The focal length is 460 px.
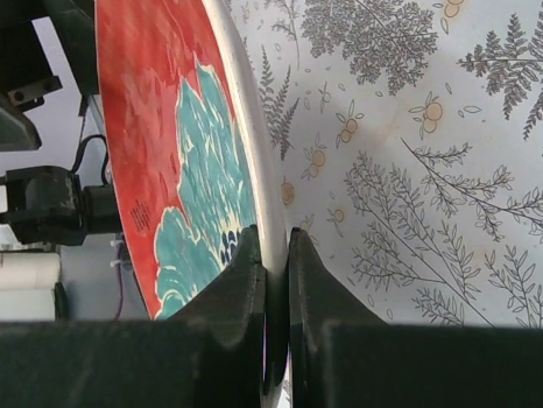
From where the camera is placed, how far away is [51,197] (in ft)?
1.689

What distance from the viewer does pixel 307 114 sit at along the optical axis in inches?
12.72

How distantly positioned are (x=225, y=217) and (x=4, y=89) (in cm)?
18.0

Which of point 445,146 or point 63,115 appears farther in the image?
point 63,115

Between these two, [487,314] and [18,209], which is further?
[18,209]

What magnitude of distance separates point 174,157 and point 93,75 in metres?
0.095

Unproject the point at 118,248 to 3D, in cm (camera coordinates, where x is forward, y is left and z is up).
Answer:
(65.3, 21.5, -6.2)

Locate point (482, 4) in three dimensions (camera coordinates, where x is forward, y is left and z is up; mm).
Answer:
(213, -103, 97)

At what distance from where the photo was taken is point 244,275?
10.3 centimetres

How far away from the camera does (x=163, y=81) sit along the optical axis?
0.697 ft

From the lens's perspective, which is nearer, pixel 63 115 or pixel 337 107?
pixel 337 107

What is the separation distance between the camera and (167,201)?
25.2 centimetres

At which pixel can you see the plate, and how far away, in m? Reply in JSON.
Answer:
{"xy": [163, 128], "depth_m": 0.231}

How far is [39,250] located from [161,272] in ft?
2.842

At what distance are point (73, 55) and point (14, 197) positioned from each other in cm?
28.7

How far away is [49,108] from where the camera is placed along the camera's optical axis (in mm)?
789

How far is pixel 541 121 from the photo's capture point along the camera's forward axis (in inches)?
7.65

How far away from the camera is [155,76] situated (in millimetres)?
218
